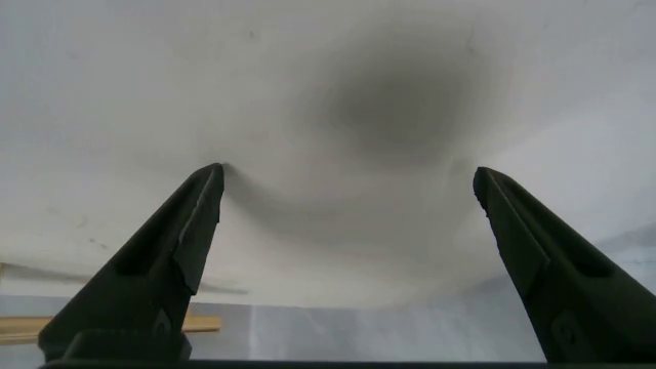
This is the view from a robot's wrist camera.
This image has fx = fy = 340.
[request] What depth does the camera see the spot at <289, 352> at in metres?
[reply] 0.847 metres from the camera.
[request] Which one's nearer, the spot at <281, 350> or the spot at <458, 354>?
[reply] Looks like the spot at <458, 354>.
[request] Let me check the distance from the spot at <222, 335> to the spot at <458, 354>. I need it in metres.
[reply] Looks like 0.544 metres.
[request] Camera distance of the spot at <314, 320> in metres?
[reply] The camera is 0.837 metres from the spot at <314, 320>.
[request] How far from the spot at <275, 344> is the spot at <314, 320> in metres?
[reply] That's roughly 0.139 metres.
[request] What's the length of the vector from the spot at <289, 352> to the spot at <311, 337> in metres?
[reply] roughly 0.075 metres
